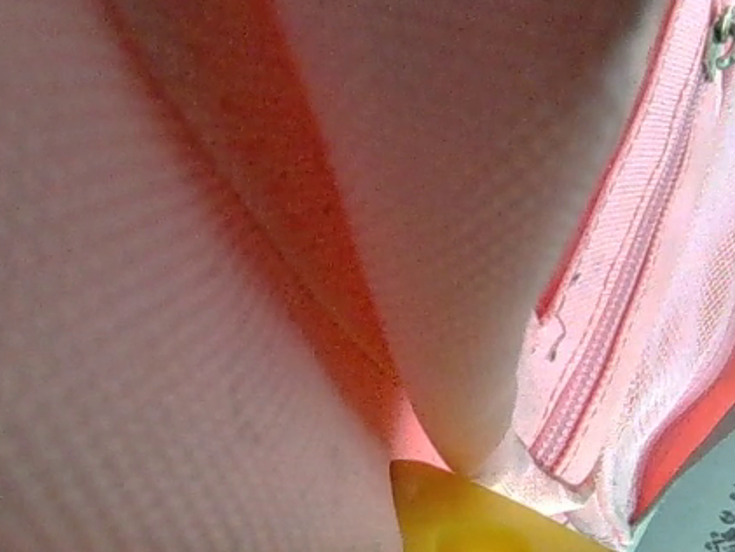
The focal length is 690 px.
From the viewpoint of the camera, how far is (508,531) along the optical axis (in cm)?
7.3

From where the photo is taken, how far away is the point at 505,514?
0.248 feet

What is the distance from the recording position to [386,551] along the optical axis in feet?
0.218

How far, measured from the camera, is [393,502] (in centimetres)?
7.8

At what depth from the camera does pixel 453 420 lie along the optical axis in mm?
84

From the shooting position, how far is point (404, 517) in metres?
0.075

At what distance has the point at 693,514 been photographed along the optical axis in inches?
29.53

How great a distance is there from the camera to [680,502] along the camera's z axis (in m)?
0.762

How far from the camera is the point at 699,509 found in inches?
29.55
